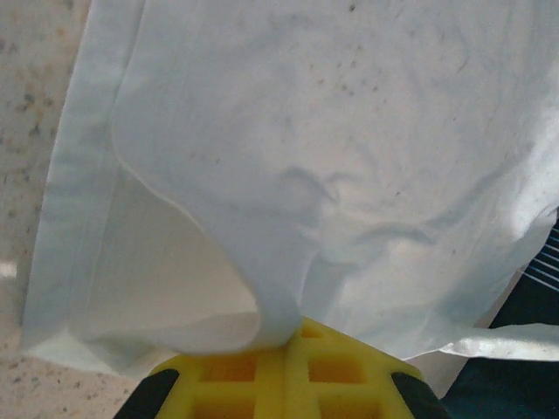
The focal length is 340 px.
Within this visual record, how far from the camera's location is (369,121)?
0.667 ft

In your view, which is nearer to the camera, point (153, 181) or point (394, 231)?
point (153, 181)

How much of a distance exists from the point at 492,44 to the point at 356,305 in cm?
23.0

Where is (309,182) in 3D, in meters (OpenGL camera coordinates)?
(0.017, 0.015, -0.194)

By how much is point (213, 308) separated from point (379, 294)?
18.1 cm

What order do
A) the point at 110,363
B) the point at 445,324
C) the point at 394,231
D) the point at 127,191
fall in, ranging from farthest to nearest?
the point at 445,324, the point at 394,231, the point at 110,363, the point at 127,191

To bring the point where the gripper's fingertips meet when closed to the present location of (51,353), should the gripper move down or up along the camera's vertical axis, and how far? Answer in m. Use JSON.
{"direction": "down", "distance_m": 0.027}

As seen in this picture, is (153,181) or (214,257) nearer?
(153,181)

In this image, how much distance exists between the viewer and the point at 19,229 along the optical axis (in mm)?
116

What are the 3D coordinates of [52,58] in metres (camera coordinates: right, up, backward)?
(-0.069, 0.046, -0.103)

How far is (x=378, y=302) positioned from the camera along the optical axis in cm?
31.8

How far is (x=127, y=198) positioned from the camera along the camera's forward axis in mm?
135

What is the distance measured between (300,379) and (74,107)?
4.26 inches

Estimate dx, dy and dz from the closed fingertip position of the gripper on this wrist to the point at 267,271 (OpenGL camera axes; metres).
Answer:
(-0.008, -0.002, -0.109)

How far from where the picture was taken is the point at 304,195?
196 millimetres

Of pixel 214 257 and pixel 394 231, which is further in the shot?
pixel 394 231

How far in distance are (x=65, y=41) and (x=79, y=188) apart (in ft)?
0.16

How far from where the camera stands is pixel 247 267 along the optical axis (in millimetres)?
191

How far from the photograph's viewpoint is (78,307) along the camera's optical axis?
14.1 cm

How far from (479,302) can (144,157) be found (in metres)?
0.59

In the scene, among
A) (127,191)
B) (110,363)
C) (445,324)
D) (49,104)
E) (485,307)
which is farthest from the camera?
(485,307)

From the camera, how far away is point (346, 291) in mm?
273

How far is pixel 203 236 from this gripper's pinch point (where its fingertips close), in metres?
0.08

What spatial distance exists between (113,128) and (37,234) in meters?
0.05

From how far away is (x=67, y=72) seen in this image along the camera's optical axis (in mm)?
106

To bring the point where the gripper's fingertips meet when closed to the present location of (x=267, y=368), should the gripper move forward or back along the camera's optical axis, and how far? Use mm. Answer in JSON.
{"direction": "back", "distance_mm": 29}

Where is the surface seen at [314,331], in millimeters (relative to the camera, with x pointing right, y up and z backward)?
(8, -29, -80)
